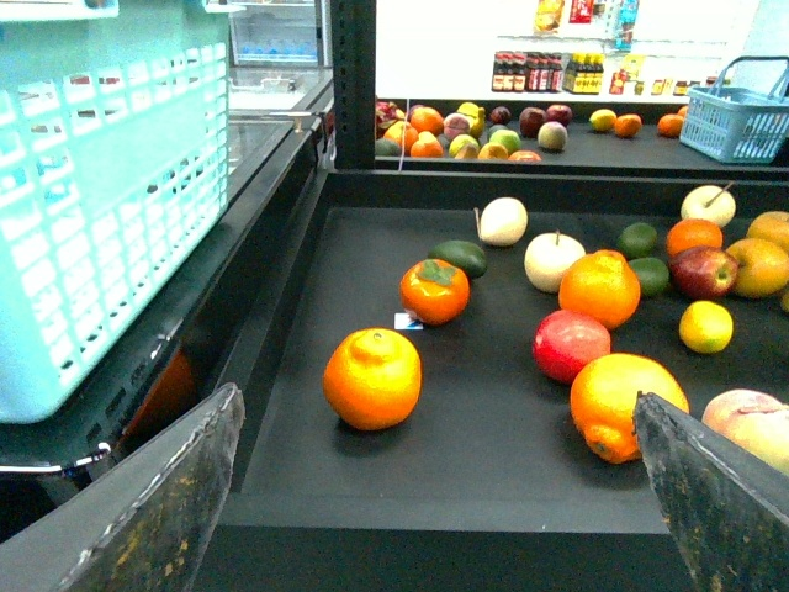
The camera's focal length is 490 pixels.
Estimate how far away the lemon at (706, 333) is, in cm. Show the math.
Physical size ≈ 6.7 cm
Edges: (706, 301), (706, 353)
Size in the image = 353 − 301 = 52 px
Distance from the camera = focal length × physical size / size in the image = 490 × 6.7 / 52 = 63.1 cm
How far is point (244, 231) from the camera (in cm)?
51.8
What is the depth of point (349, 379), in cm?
45.5
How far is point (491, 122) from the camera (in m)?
1.642
